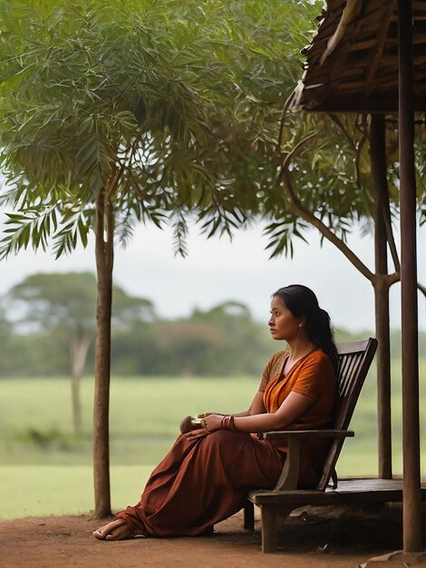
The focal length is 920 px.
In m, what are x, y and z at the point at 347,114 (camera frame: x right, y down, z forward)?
(1.00, -1.25, 6.84)

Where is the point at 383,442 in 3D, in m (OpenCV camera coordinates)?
(1.13, 1.04, 6.10)

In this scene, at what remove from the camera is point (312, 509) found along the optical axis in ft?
19.6

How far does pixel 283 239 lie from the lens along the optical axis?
24.4 ft

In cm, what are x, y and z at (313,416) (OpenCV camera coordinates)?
(52, 68, 479)

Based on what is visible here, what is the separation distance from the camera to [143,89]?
18.4 feet

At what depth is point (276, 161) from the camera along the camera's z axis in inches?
269

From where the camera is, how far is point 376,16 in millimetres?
4477

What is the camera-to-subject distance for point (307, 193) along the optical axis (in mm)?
7543

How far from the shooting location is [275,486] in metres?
4.72

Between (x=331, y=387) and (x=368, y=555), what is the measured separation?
863 millimetres

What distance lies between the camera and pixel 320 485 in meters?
4.67

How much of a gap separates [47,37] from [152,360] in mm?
14966

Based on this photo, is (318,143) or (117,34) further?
(318,143)

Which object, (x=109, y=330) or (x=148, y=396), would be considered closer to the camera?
(x=109, y=330)

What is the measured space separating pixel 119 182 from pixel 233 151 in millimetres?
1012

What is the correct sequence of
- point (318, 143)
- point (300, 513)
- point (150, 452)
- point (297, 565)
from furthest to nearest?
1. point (150, 452)
2. point (318, 143)
3. point (300, 513)
4. point (297, 565)

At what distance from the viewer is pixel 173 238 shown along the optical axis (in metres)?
7.52

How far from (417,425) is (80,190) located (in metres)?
3.15

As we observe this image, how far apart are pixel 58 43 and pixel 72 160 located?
0.71 m

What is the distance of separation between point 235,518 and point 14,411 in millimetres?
15449

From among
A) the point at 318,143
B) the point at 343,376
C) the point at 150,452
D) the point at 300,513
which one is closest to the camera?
the point at 343,376

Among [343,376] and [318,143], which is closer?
[343,376]
